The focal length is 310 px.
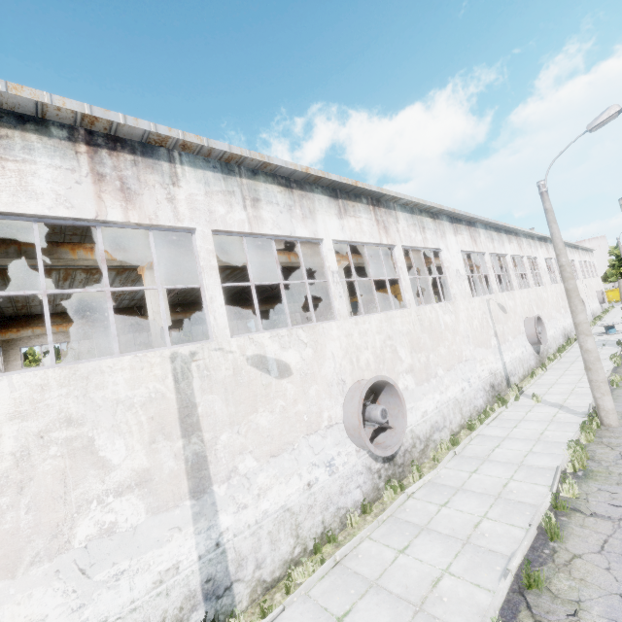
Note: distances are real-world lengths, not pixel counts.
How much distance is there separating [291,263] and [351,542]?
9421mm

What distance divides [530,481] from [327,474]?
220 inches

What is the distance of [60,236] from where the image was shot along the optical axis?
10.4m

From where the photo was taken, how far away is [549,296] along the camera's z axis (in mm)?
26906

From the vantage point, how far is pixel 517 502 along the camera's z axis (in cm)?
771

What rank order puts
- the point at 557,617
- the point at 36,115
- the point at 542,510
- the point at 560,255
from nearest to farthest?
the point at 557,617 < the point at 36,115 < the point at 542,510 < the point at 560,255

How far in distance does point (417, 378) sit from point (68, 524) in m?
10.3

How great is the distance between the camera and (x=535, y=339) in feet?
67.2

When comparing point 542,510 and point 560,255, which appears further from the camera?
point 560,255

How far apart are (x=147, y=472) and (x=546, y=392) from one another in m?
17.9

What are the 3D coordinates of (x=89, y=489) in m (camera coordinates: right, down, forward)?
(-3.58, 2.89, 5.04)

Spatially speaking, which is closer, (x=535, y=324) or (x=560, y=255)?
(x=560, y=255)

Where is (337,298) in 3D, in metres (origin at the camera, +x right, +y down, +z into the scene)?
(0.83, -0.38, 9.70)

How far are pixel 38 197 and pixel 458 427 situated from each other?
579 inches

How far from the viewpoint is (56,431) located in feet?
16.1

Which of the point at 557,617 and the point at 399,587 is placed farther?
the point at 399,587

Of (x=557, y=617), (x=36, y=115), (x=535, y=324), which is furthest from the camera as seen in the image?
(x=535, y=324)

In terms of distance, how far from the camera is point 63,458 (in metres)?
4.91

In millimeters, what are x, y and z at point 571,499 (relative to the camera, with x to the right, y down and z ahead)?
(6221, 4483, 7414)

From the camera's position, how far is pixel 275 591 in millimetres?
6512

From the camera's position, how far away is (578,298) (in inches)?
433

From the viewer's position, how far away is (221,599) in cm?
593

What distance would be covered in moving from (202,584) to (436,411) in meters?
9.34
